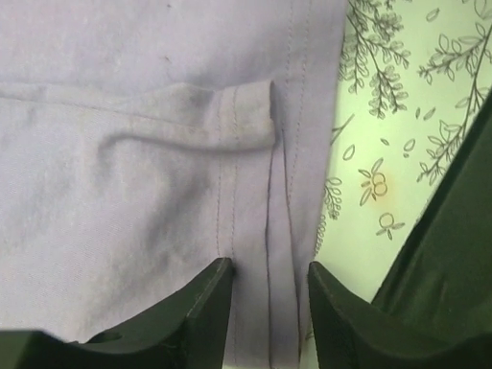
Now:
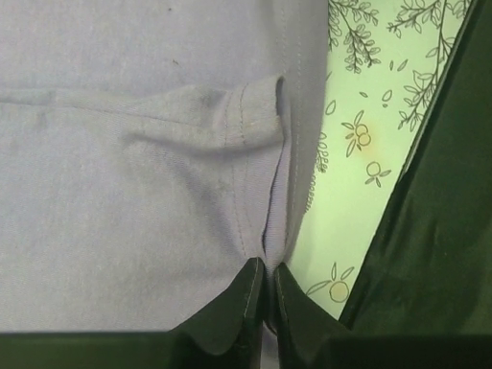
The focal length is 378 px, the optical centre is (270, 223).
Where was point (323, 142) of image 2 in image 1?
[337, 188]
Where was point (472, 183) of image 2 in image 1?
[487, 243]
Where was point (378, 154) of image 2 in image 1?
[393, 206]
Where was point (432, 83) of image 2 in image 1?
[458, 136]
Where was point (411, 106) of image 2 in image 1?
[434, 159]
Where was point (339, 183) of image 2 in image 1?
[349, 231]
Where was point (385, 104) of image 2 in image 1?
[406, 154]
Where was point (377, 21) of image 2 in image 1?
[408, 64]
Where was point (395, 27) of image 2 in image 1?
[426, 72]
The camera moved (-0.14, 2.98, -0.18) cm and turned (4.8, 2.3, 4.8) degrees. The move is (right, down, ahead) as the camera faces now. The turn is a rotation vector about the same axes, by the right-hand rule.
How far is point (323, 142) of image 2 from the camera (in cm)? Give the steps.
Same point in image 1: (337, 188)
Lens distortion: small
Without the rotation = (337, 188) rotated by (-4.8, -2.3, -4.8) degrees = (319, 215)
Disparity in y = 215 - 142 = 73 px
Pixels from centre = 215 - 223 = -8 px
Depth = (focal length · move down - pixels from centre · move ahead) / disparity = (378 · 2.98 - (-8) · (-0.18)) / 73 = (1126.44 - 1.44) / 73 = 1125 / 73 = 15.4 cm
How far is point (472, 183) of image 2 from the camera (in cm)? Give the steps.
Same point in image 1: (487, 243)
Lens distortion: small
Without the rotation = (487, 243) rotated by (-4.8, -2.3, -4.8) degrees = (471, 257)
Disparity in y = 257 - 183 = 74 px
Pixels from centre = 257 - 223 = 34 px
Depth = (focal length · move down - pixels from centre · move ahead) / disparity = (378 · 2.98 - 34 · (-0.18)) / 74 = (1126.44 - (-6.12)) / 74 = 1132.56 / 74 = 15.3 cm
